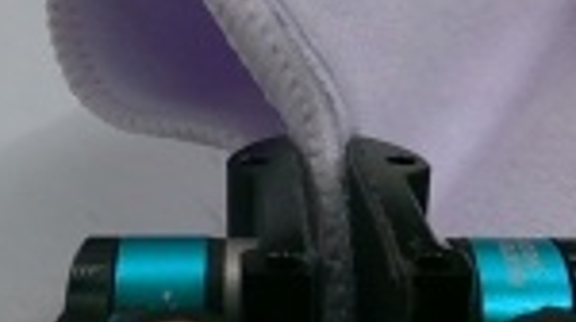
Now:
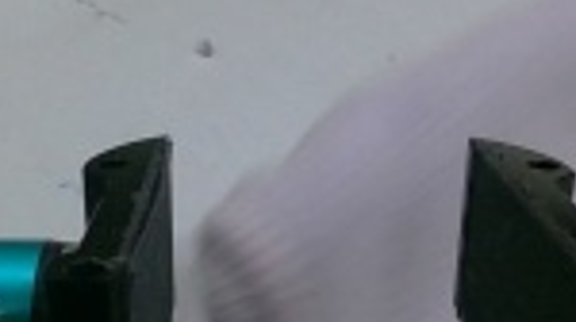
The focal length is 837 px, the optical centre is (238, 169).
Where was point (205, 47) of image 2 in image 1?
out of view
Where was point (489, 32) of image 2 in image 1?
out of view
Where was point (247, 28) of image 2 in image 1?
out of view
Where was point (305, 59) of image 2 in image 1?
out of view
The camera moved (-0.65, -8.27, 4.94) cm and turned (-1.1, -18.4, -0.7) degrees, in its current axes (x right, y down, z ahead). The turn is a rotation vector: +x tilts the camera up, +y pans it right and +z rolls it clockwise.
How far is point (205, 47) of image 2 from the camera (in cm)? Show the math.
Same point in image 1: out of view, so can't triangulate
Estimated depth ≈ 24.4 cm
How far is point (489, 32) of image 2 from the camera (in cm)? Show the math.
Same point in image 1: out of view, so can't triangulate
Estimated depth ≈ 24.6 cm
